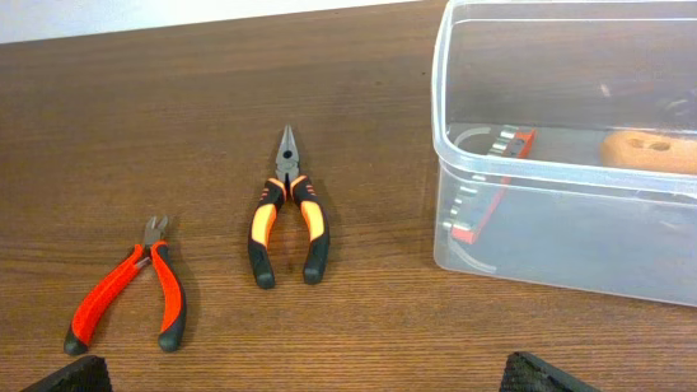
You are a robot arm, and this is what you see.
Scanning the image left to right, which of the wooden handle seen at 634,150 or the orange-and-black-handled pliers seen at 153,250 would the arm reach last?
the wooden handle

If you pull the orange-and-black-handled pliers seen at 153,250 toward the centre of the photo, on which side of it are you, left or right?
right

